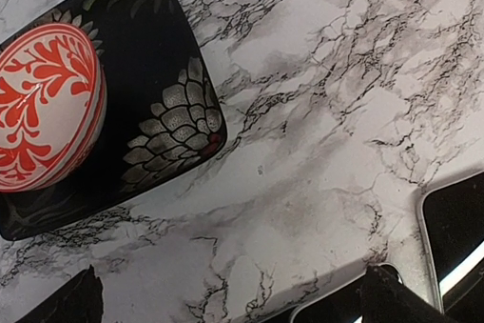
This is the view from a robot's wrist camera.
To hold on to the phone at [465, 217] with a single half-width crop, which side should I cut away, left or right?
left
Taking min over x of the image's centre point and the phone, which would be picked, the centre or the object?
the centre
Swinging the camera left or right would put the red-and-white patterned bowl at [38, 110] farther from the centre of view. Which is it?
right
